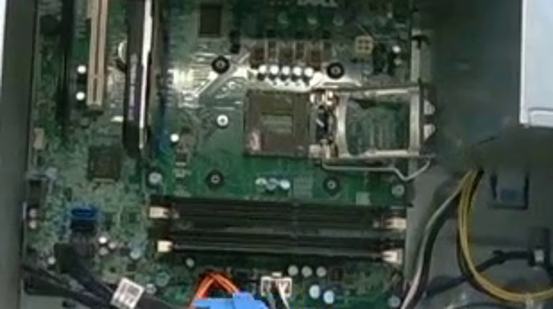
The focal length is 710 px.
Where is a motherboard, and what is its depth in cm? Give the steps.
Pixel: (229, 108)
Edge pixels: (32, 107), (421, 135)
Apparent span = √((421 - 32)² + (135 - 107)²) = 390 px
True span ≈ 24.5 cm
Depth = focal length × true span / apparent span = 710 × 24.5 / 390 = 44.6 cm
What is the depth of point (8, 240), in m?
0.418
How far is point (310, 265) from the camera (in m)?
0.445
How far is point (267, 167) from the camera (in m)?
0.457
